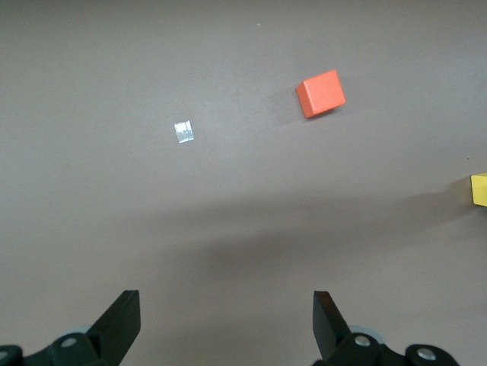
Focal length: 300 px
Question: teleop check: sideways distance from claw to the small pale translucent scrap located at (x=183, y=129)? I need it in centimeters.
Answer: left 8.6 cm

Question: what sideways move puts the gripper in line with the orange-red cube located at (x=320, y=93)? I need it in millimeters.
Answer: right 114 mm

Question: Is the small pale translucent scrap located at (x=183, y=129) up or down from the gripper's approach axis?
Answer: up

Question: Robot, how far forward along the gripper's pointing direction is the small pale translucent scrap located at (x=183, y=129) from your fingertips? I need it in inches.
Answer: 11.8 in

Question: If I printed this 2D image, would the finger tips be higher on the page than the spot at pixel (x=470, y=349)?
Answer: yes

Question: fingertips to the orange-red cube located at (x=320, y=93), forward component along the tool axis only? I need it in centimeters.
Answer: 26.3 cm

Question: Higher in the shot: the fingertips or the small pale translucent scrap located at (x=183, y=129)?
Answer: the small pale translucent scrap located at (x=183, y=129)

